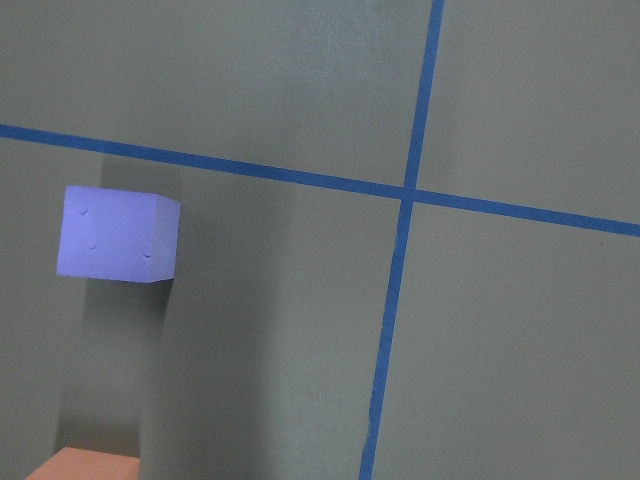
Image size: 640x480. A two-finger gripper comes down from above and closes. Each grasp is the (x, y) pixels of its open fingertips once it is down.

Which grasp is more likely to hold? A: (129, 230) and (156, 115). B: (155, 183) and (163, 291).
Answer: B

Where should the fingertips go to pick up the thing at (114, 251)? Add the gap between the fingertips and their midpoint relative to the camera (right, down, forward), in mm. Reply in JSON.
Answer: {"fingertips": [[104, 284], [112, 183]], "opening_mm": 75, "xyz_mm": [-155, -3, 337]}

